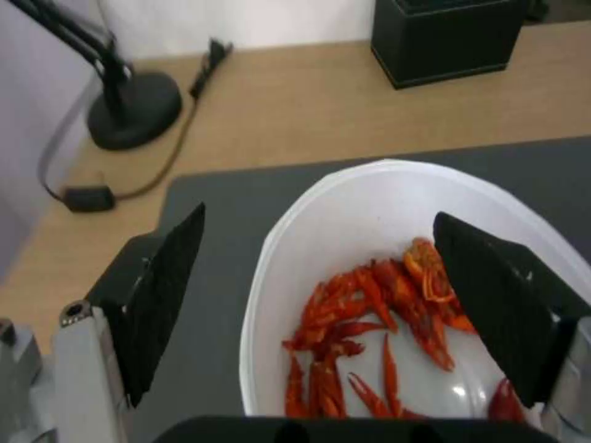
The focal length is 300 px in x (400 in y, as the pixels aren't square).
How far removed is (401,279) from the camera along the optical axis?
0.270 meters

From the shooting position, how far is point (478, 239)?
100mm

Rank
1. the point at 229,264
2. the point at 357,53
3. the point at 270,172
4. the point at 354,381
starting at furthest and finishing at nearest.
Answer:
the point at 357,53
the point at 270,172
the point at 229,264
the point at 354,381

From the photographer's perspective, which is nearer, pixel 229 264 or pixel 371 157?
pixel 229 264

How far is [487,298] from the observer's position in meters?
0.095

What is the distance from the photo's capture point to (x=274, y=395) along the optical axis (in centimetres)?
21.4

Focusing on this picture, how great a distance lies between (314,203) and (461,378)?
165 millimetres

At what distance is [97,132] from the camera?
1.528 ft

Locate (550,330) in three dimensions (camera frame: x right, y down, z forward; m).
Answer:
(0.063, 0.020, 0.073)

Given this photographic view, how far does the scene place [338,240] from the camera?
27.9cm

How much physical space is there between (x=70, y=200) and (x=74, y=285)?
10.2 cm

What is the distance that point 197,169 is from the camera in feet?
1.421

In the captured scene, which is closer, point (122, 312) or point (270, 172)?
point (122, 312)

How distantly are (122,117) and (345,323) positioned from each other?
426 millimetres

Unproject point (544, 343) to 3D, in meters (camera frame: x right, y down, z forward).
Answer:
(0.063, 0.023, 0.075)

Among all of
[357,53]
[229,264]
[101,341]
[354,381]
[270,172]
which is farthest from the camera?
[357,53]

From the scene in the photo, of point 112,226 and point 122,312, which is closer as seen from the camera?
point 122,312

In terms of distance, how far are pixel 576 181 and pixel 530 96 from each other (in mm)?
151

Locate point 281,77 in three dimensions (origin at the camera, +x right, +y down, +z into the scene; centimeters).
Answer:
(-2.5, -20.0, 55.2)

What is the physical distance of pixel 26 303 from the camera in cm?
33.2

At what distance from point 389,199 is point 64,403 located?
0.824 feet

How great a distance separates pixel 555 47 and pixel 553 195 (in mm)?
328

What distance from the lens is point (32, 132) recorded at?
25.59 inches
